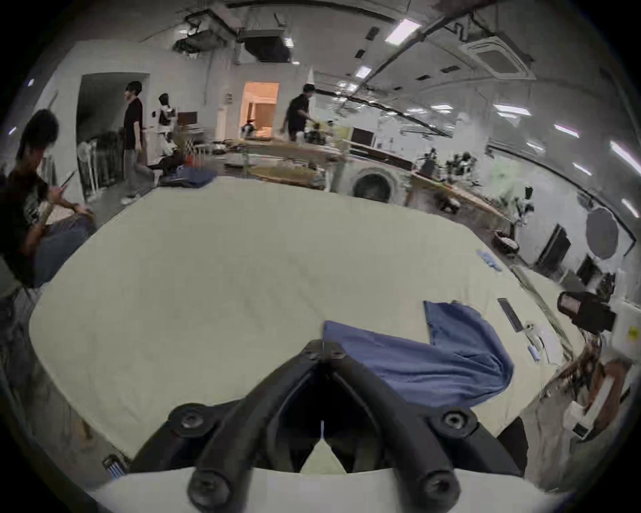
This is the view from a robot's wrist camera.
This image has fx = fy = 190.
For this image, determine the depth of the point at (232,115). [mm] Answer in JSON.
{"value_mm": 4593}
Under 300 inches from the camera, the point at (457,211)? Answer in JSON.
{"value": true}
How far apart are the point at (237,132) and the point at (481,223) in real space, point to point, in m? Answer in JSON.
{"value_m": 7.705}
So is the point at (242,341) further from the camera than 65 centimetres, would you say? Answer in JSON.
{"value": false}
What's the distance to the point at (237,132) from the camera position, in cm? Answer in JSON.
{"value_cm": 494.5}
